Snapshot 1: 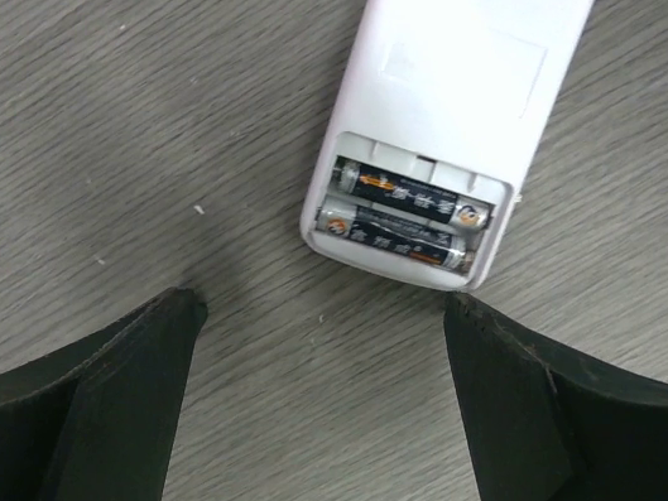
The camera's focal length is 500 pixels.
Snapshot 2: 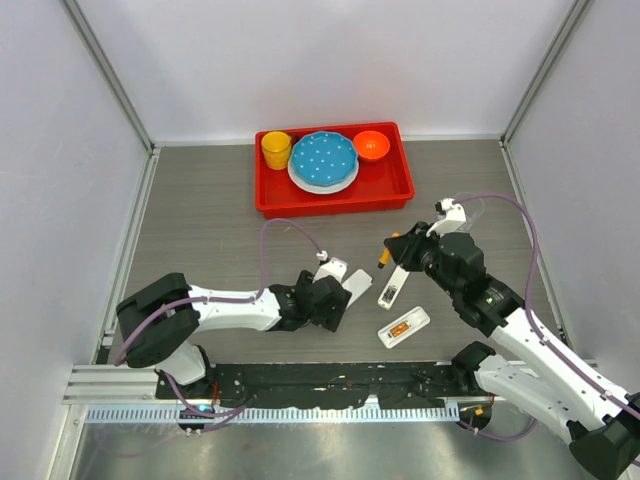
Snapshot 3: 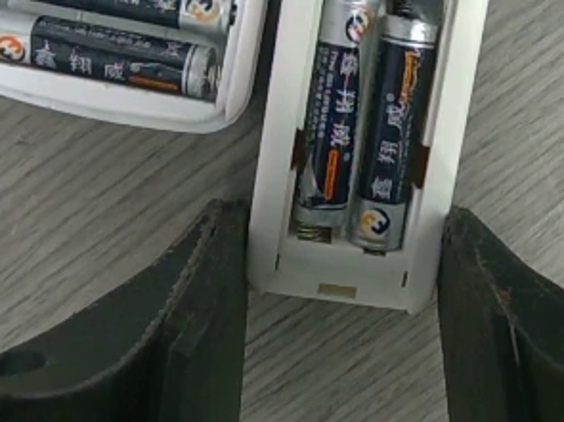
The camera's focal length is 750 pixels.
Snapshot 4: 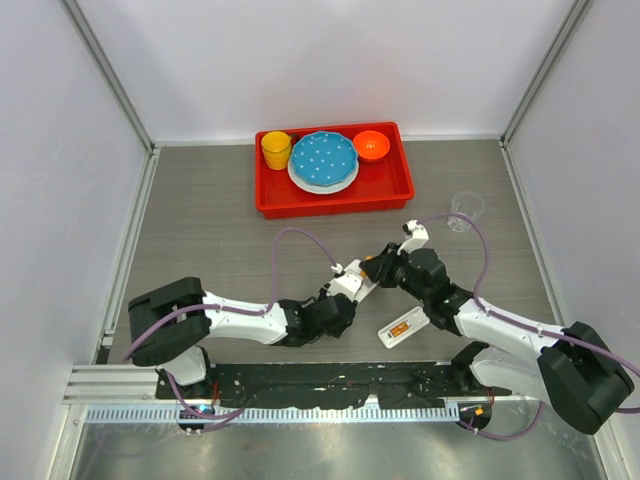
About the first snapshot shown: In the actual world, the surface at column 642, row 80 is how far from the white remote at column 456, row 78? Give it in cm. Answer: 6.1 cm
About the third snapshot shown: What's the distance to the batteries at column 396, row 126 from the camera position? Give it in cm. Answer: 13.1 cm
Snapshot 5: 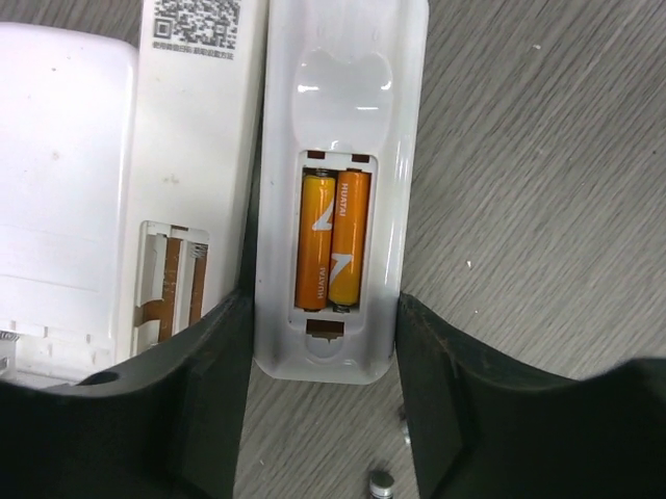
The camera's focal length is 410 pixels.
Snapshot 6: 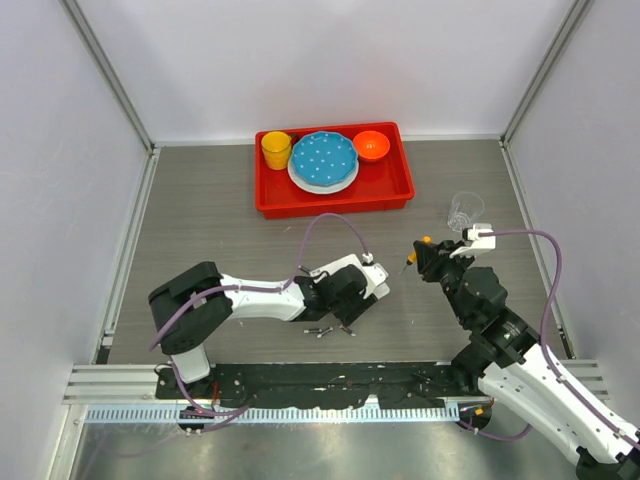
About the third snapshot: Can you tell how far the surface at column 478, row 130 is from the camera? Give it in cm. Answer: 14.8 cm
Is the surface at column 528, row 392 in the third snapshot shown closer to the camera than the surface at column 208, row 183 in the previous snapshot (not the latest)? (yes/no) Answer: yes
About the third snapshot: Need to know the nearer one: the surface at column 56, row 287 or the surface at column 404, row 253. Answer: the surface at column 404, row 253
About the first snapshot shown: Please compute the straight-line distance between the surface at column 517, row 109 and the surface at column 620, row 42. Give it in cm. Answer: 4.5 cm
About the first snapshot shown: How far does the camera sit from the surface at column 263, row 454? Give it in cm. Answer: 16.5 cm
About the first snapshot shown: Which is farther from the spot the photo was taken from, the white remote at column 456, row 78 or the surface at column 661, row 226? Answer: the surface at column 661, row 226
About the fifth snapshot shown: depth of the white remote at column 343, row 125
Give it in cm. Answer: 12.2 cm
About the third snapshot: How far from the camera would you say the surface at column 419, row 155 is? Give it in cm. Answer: 13.4 cm
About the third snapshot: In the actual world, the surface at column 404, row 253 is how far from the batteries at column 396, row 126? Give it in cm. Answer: 2.4 cm
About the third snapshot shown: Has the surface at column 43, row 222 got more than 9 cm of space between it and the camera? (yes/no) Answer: yes
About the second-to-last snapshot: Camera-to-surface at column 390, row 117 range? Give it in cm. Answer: 12.2 cm
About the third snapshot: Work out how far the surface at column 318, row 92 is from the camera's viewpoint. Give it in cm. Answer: 13.2 cm
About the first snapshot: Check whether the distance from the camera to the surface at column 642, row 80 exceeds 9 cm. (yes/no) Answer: yes
